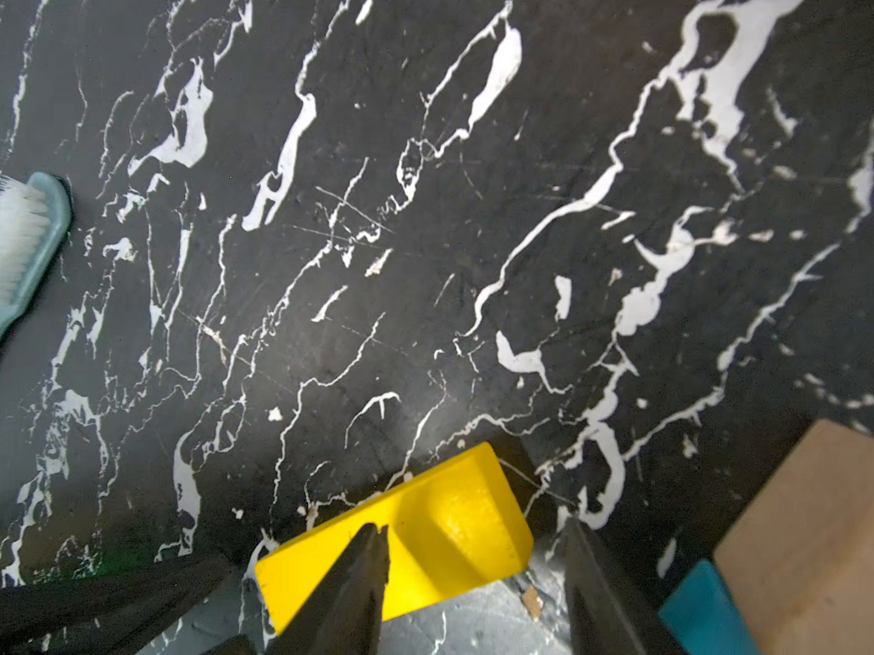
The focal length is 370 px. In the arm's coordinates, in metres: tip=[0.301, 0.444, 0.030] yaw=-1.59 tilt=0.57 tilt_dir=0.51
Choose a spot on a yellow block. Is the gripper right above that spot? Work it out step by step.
Yellow block: pixel (460, 533)
Spot straight below the gripper: (478, 541)
Offset right in the image: about -0.004 m
Offset up in the image: about 0.002 m
Image right, in the arm's axes = (cos(yaw), sin(yaw)) = (cos(-1.59), sin(-1.59)) = (-0.019, -1.000)
Image up, in the arm's axes = (-sin(yaw), cos(yaw)) = (1.000, -0.019)
Move = offset right * image right + offset up * image up = -0.004 * (-0.019, -1.000) + 0.002 * (1.000, -0.019) = (0.002, 0.004) m
New position = tip + move = (0.301, 0.444) + (0.002, 0.004) = (0.303, 0.448) m
Length of the move = sqrt(0.002^2 + 0.004^2) = 0.004 m
Lined up (within 0.02 m)? 0.004 < 0.02, so yes
